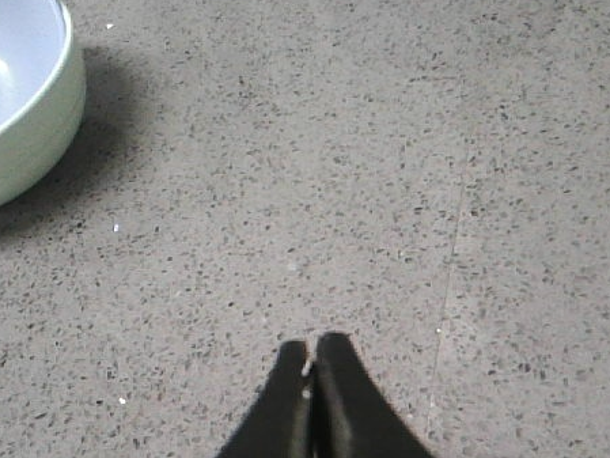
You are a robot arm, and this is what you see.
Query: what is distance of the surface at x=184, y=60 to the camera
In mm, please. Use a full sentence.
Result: The range from the camera to the surface at x=184, y=60 is 359 millimeters.
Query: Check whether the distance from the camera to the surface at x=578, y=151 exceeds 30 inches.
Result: No
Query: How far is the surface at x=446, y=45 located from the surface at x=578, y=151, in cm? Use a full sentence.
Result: The distance separating the surface at x=446, y=45 and the surface at x=578, y=151 is roughly 8.9 centimeters.
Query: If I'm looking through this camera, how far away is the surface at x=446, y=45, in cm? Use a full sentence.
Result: Relative to the camera, the surface at x=446, y=45 sits at a depth of 32.7 centimeters.
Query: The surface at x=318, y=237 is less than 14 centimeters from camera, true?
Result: No
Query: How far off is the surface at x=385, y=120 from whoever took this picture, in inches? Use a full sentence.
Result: The estimated depth of the surface at x=385, y=120 from the camera is 12.0 inches.
